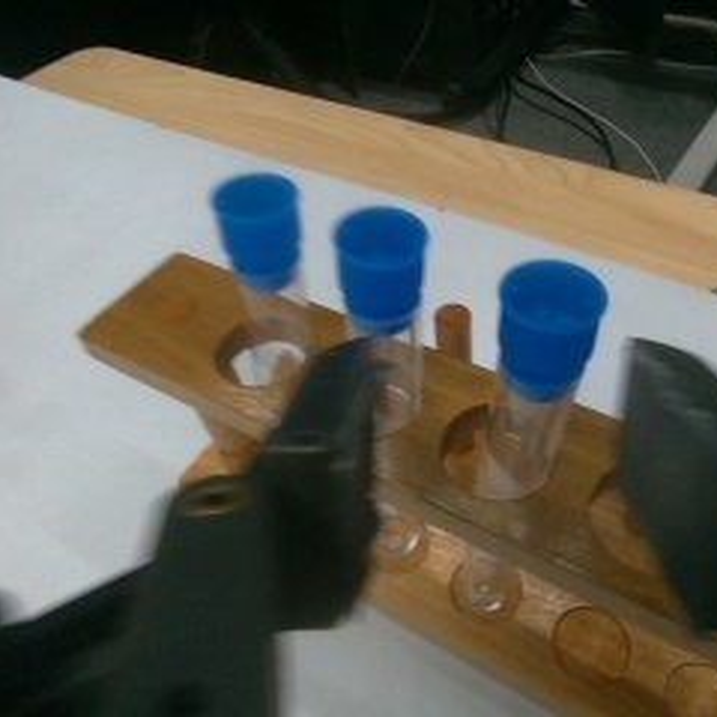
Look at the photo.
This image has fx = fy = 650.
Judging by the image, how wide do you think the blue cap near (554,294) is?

0.014 m

